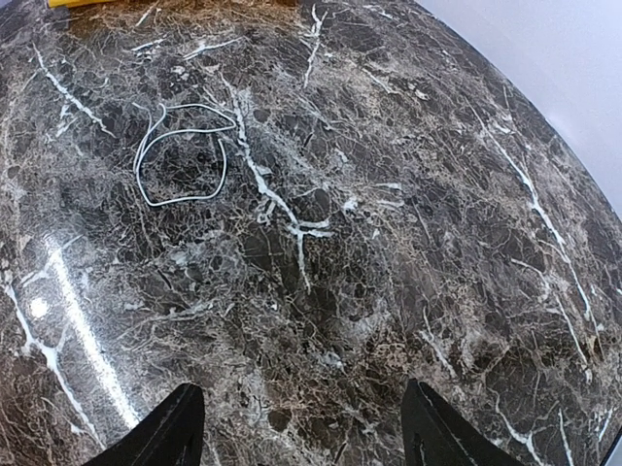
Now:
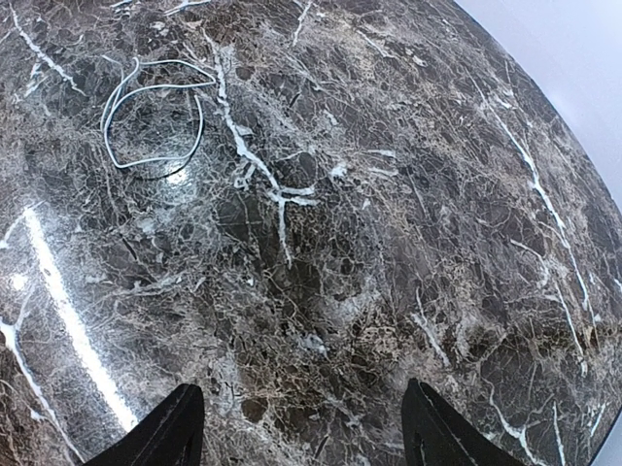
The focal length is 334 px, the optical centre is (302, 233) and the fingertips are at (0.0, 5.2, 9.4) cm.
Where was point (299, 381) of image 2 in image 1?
[320, 393]
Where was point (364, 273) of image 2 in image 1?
[376, 296]
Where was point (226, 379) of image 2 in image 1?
[254, 393]
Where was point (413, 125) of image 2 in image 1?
[417, 158]
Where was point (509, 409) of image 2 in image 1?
[515, 416]
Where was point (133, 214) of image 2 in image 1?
[167, 247]
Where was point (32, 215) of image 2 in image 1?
[71, 247]
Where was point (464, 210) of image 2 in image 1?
[466, 234]
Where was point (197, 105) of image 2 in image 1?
[220, 147]
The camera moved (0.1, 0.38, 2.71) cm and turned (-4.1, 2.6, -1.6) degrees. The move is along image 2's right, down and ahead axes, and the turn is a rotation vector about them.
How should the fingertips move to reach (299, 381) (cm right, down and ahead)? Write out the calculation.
Match in image 1: (320, 393)
Lens distortion: too large to triangulate
Depth by eye ≈ 19.0 cm
Right of the camera ≈ -0.1 cm
Down from the camera ≈ 9.0 cm
From the fingertips = (right, down, depth) - fingertips = (-0.1, 9.0, 19.0) - (0.0, 5.2, 9.4) = (-0.1, 3.8, 9.6) cm
Would closing now pinch that exact spot? no
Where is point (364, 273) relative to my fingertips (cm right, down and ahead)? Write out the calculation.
Match in image 1: (376, 296)
Lens distortion: small
With the camera's turn undone = (376, 296) rotated by (4.1, -2.6, 1.6) degrees = (358, 273)
Disparity in x = 358 - 364 = -6 px, too small to triangulate
Depth by eye ≈ 21.6 cm
Right of the camera = (x - centre x) * depth / focal length = (364 - 302) * 21.6 / 334 = 4.0 cm
Down from the camera = (y - centre y) * depth / focal length = (273 - 233) * 21.6 / 334 = 2.6 cm
From the fingertips = (right, down, depth) - fingertips = (4.0, 2.6, 21.6) - (0.0, 5.2, 9.4) = (4.0, -2.6, 12.2) cm
Would closing now pinch that exact spot? no
